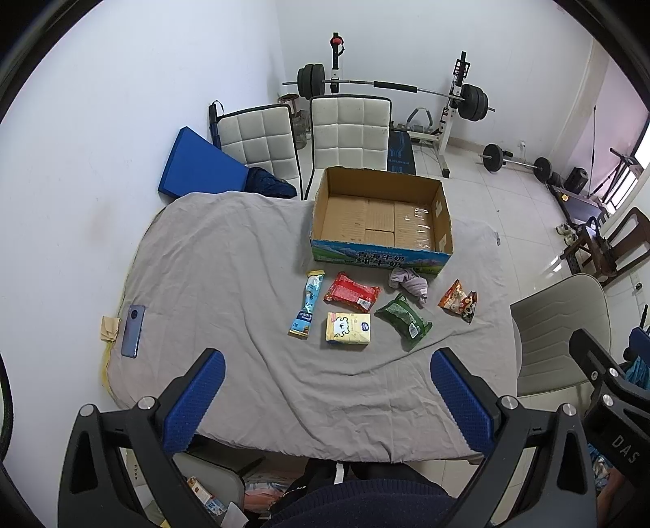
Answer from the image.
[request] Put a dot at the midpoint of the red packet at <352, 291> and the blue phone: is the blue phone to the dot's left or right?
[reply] left
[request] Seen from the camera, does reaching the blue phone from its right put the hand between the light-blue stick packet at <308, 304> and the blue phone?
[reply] yes
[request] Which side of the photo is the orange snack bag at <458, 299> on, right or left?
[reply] right
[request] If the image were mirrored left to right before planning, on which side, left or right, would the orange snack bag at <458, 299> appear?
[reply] left
